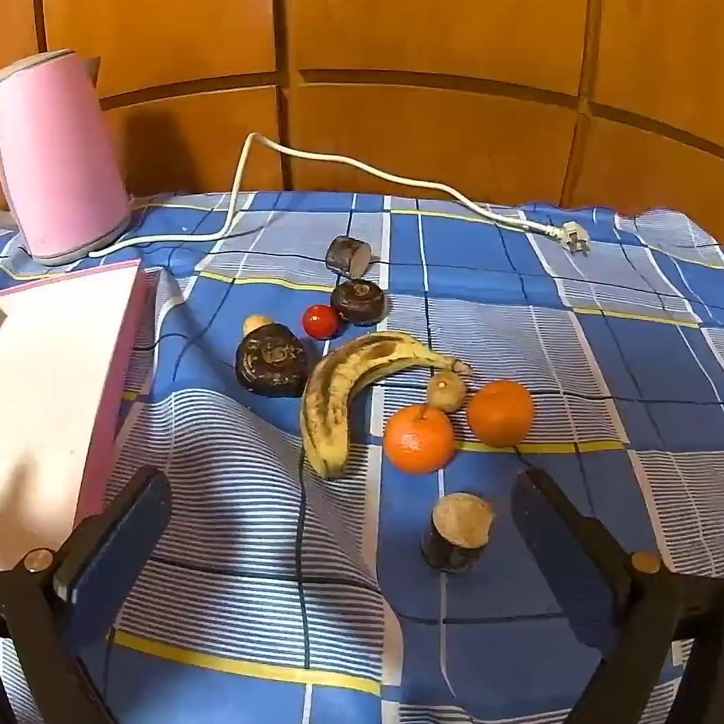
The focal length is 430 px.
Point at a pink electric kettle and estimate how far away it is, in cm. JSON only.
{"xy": [54, 152], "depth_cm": 34.6}
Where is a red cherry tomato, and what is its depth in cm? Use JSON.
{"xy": [320, 321], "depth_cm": 31.4}
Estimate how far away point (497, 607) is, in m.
0.167
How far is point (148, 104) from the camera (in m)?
0.484
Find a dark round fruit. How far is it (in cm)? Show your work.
Pixel: (359, 299)
Opposite edges: (330, 302), (384, 302)
Size in the image = 384 - 330 = 54 px
Real size ≈ 4.2 cm
Depth = focal length * real size / size in the image = 430 * 4.2 / 54 = 33.4 cm
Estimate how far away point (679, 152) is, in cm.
43.2
